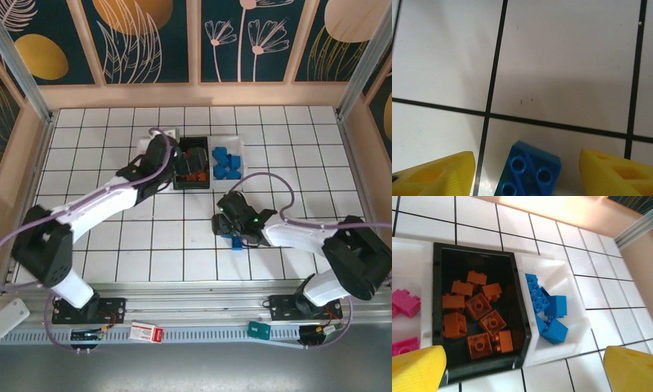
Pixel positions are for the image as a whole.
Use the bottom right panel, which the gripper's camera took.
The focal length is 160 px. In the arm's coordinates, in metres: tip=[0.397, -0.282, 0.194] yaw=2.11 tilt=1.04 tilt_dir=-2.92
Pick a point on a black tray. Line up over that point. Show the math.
Black tray: pixel (436, 285)
Spot straight below the gripper: (472, 368)
Gap right in the image: about -0.063 m
Gap up in the image: about 0.086 m
Image right, in the arm's axes = (cos(yaw), sin(yaw)) = (cos(2.11), sin(2.11)) = (-0.513, 0.858)
Image up, in the arm's axes = (-sin(yaw), cos(yaw)) = (-0.858, -0.513)
Move = gap right * image right + gap up * image up = -0.063 * (-0.513, 0.858) + 0.086 * (-0.858, -0.513) = (-0.041, -0.098) m
Goal = tip + move = (0.397, -0.282) + (-0.041, -0.098) = (0.356, -0.380) m
Distance to move = sqrt((-0.041)^2 + (-0.098)^2) = 0.106 m
Lined up already (within 0.02 m)? 0.106 >= 0.02, so no
